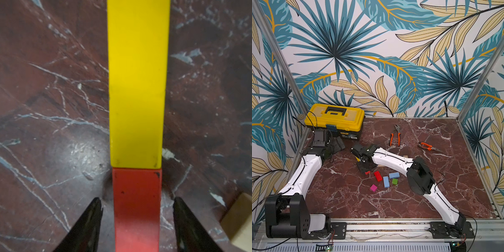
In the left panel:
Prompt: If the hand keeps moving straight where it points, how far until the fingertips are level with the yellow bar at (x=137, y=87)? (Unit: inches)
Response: 0.4 in

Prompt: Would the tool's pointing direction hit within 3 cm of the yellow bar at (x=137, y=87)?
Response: no

